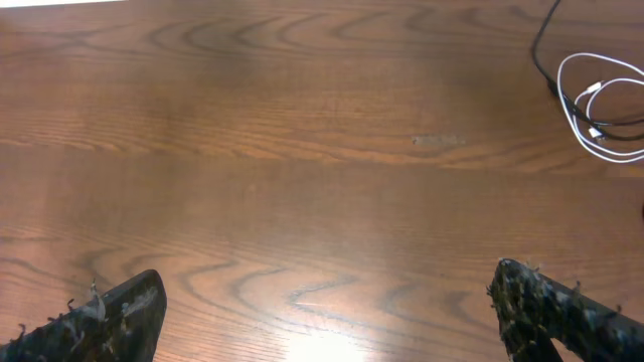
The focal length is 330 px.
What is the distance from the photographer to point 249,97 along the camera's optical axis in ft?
1.994

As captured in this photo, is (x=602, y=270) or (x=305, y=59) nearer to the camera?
(x=602, y=270)

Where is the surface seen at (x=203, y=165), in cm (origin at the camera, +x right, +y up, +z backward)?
(-21.0, 2.6, -59.5)

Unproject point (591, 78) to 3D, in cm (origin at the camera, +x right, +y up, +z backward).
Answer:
(41.7, 15.5, -49.6)

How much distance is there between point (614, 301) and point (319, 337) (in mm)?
403

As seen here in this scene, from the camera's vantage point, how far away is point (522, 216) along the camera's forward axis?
472 millimetres

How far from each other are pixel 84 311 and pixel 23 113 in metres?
0.898

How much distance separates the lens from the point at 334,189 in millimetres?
537

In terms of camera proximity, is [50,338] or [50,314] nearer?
[50,338]

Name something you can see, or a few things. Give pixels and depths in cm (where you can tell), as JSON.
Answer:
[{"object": "black cord", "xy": [535, 58]}, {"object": "white coil", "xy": [604, 106], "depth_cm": 48.4}]

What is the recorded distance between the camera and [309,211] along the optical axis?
21.14 inches

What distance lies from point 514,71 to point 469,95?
8.0 cm

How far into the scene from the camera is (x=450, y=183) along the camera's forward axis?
19.79 inches

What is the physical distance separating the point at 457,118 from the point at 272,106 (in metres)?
0.317

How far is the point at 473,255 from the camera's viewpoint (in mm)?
474

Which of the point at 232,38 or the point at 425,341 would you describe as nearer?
the point at 425,341

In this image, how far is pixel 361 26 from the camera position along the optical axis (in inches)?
23.41

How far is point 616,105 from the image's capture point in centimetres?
48.1
